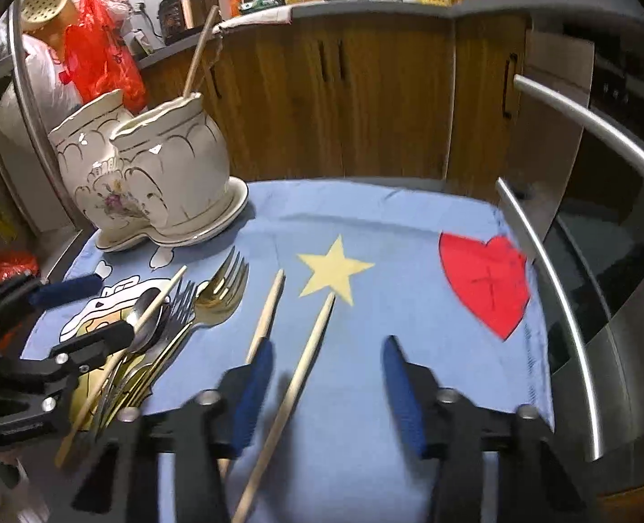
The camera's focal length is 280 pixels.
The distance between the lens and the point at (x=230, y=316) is 16.9 centimetres.
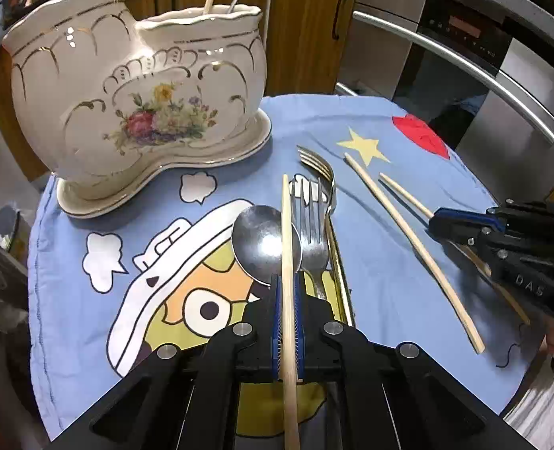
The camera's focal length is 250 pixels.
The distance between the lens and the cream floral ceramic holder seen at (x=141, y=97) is 10.6 centimetres.
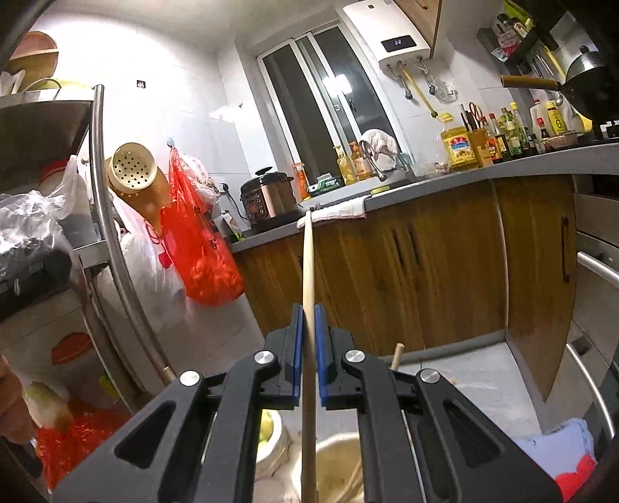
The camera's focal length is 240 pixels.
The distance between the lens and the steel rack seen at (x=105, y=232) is 32.9 centimetres.
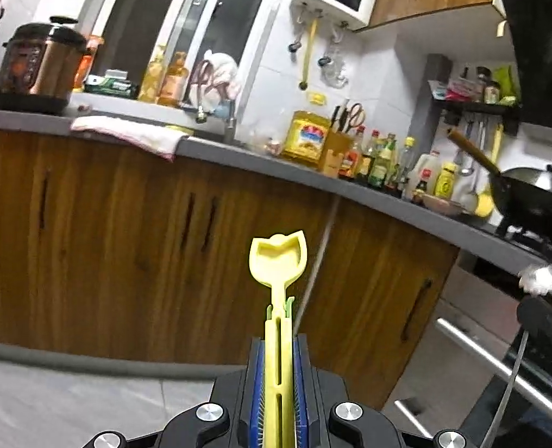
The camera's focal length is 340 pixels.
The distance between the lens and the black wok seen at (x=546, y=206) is 60.3 centimetres.
